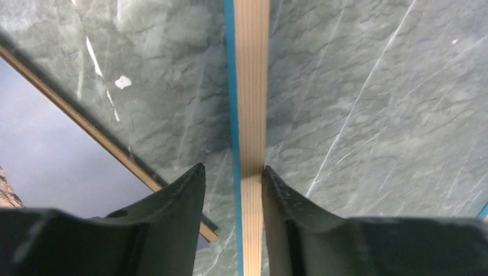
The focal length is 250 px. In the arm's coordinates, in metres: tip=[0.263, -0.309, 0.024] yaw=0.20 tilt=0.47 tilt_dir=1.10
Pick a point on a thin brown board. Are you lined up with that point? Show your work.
Thin brown board: at (60, 103)
Spot straight below the gripper: (233, 168)
Offset right in the picture ≈ -0.079 m
Offset up in the picture ≈ 0.047 m
Picture right, in the arm's axes = (cos(yaw), sin(yaw)) = (cos(0.20), sin(0.20)) = (0.980, 0.199)
Picture up, in the arm's axes = (-sin(yaw), cos(yaw)) = (-0.199, 0.980)
Move = offset right × picture right + offset up × picture up = -0.079 × (0.980, 0.199) + 0.047 × (-0.199, 0.980) = (-0.087, 0.030) m
Target = tip + move = (0.263, -0.309) + (-0.087, 0.030) = (0.176, -0.279) m
Length of the move = √((-0.087)² + 0.030²) = 0.092 m
Lined up (within 0.02 m)? 0.092 ≥ 0.02, so no
